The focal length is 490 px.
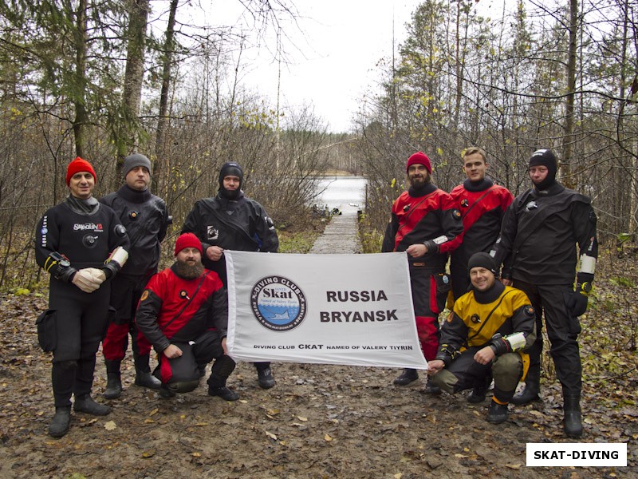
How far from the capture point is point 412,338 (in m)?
4.43

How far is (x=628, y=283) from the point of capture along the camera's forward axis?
286 inches

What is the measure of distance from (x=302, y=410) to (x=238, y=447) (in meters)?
0.85

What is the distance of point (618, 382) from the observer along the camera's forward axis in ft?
16.9

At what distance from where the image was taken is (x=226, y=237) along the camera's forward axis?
496cm

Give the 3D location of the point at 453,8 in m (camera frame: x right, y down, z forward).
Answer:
(5.72, -9.83, 21.00)

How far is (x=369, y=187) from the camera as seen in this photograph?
58.6ft

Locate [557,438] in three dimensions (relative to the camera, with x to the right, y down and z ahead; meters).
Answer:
(1.84, 1.54, 3.81)

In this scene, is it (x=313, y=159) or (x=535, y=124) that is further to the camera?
(x=313, y=159)

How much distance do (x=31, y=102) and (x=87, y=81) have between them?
1.66m

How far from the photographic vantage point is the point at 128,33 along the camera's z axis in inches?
269

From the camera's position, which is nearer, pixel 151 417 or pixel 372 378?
pixel 151 417

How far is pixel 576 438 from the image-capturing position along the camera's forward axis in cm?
382

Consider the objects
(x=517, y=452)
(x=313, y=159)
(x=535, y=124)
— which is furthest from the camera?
(x=313, y=159)

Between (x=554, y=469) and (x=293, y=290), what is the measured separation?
248 cm

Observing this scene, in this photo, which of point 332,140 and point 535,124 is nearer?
point 535,124

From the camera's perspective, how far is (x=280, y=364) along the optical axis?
18.7ft

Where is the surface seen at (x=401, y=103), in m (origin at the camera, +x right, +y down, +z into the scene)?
(2.26, -3.73, 13.53)

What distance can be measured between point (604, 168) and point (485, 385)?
9.92 meters

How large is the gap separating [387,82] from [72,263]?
13061mm

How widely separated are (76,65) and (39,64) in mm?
636

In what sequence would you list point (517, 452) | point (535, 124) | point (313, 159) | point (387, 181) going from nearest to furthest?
point (517, 452) → point (535, 124) → point (387, 181) → point (313, 159)

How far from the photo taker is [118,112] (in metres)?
5.94
